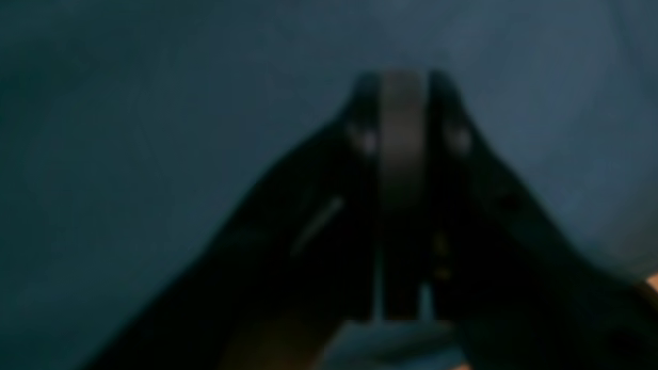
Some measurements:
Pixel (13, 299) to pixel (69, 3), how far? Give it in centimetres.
11.3 centimetres
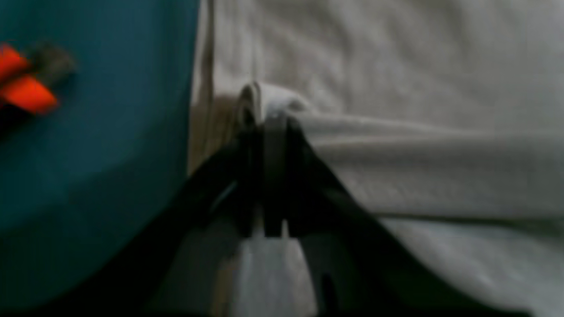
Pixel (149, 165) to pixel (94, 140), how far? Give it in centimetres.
2.9 centimetres
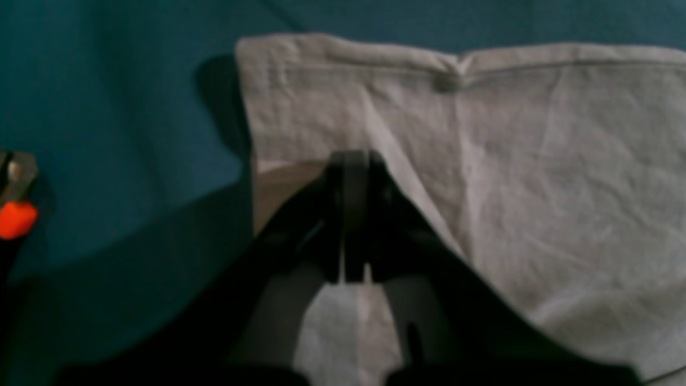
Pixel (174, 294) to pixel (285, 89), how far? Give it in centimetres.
9.9 centimetres
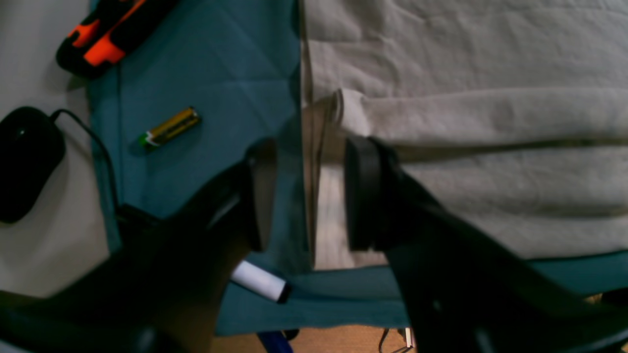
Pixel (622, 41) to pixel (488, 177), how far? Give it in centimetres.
13.8 centimetres
